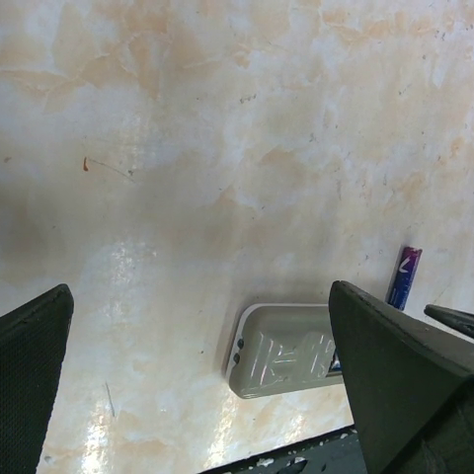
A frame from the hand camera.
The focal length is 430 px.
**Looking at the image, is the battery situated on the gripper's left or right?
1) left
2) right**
2)

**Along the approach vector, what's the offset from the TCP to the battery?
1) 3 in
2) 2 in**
1)

